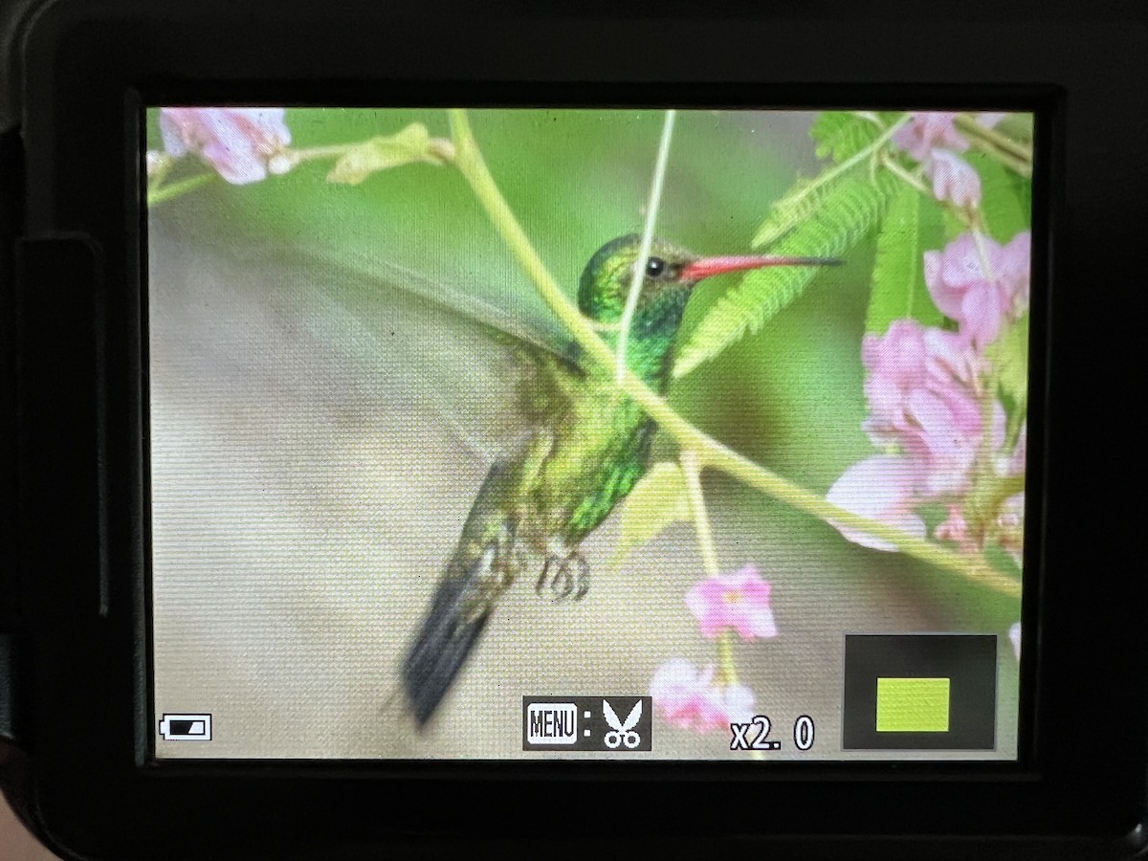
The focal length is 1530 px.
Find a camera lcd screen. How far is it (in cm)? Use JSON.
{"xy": [589, 430], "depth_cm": 10.7}
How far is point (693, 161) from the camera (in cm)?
10.6
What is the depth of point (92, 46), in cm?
10.4
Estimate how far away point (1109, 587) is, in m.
0.107
